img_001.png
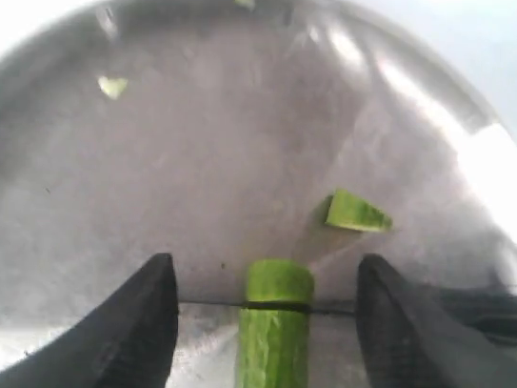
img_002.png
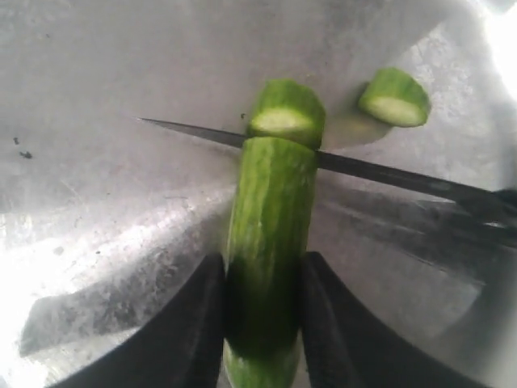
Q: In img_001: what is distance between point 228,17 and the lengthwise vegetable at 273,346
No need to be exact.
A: 5 inches
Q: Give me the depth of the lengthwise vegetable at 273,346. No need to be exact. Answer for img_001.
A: 6 inches
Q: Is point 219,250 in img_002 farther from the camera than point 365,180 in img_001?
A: no
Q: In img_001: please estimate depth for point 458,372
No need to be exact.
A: 3 inches
